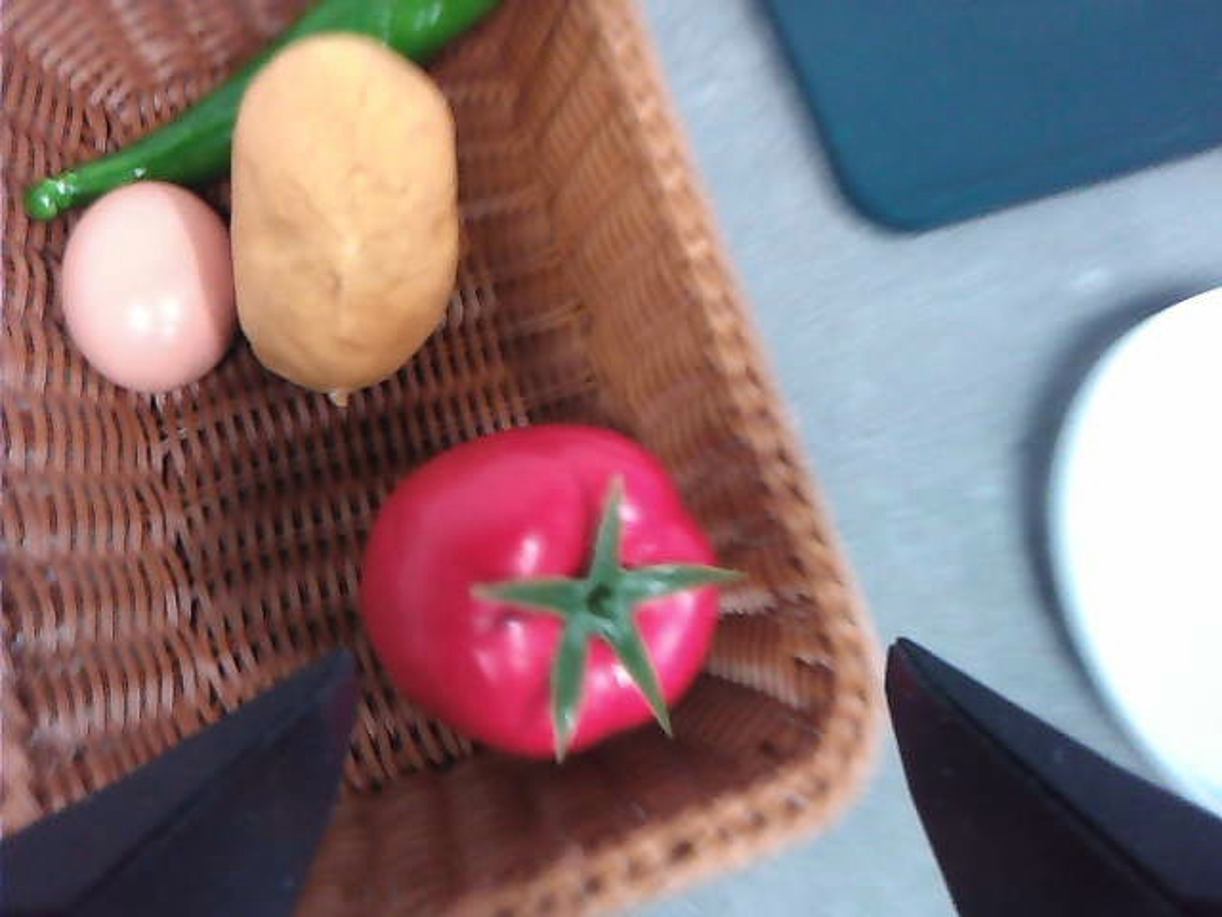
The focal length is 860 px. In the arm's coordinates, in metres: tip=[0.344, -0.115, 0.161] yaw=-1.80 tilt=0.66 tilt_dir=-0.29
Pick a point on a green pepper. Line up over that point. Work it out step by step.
Green pepper: pixel (188, 148)
Where the gripper would land: (617, 690)
Offset right in the image ≈ -0.122 m
Offset up in the image ≈ 0.152 m
Image right, in the arm's axes = (cos(yaw), sin(yaw)) = (cos(-1.80), sin(-1.80)) = (-0.227, -0.974)
Image up, in the arm's axes = (-sin(yaw), cos(yaw)) = (0.974, -0.227)
Move = offset right × image right + offset up × image up = -0.122 × (-0.227, -0.974) + 0.152 × (0.974, -0.227) = (0.176, 0.084) m
New position = tip + move = (0.344, -0.115) + (0.176, 0.084) = (0.520, -0.031) m
Distance to move = √(0.176² + 0.084²) = 0.195 m
Lined up before the move (within 0.02 m)? 0.195 ≥ 0.02, so no
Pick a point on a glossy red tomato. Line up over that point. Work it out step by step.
Glossy red tomato: pixel (543, 585)
Where the gripper would land: (617, 690)
Offset right in the image ≈ -0.016 m
Offset up in the image ≈ 0.020 m
Image right, in the arm's axes = (cos(yaw), sin(yaw)) = (cos(-1.80), sin(-1.80)) = (-0.227, -0.974)
Image up, in the arm's axes = (-sin(yaw), cos(yaw)) = (0.974, -0.227)
Move = offset right × image right + offset up × image up = -0.016 × (-0.227, -0.974) + 0.020 × (0.974, -0.227) = (0.023, 0.011) m
New position = tip + move = (0.344, -0.115) + (0.023, 0.011) = (0.367, -0.104) m
Distance to move = √(0.023² + 0.011²) = 0.025 m
Lined up before the move (within 0.02 m)? 0.025 ≥ 0.02, so no
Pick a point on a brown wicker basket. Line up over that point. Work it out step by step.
Brown wicker basket: pixel (753, 402)
Where the gripper would land: (617, 690)
Offset right in the image ≈ 0.035 m
Offset up in the image ≈ 0.070 m
Image right, in the arm's axes = (cos(yaw), sin(yaw)) = (cos(-1.80), sin(-1.80)) = (-0.227, -0.974)
Image up, in the arm's axes = (-sin(yaw), cos(yaw)) = (0.974, -0.227)
Move = offset right × image right + offset up × image up = 0.035 × (-0.227, -0.974) + 0.070 × (0.974, -0.227) = (0.060, -0.050) m
New position = tip + move = (0.344, -0.115) + (0.060, -0.050) = (0.404, -0.165) m
Distance to move = √(0.060² + (-0.050)²) = 0.078 m
Lined up before the move (within 0.02 m)? 0.078 ≥ 0.02, so no
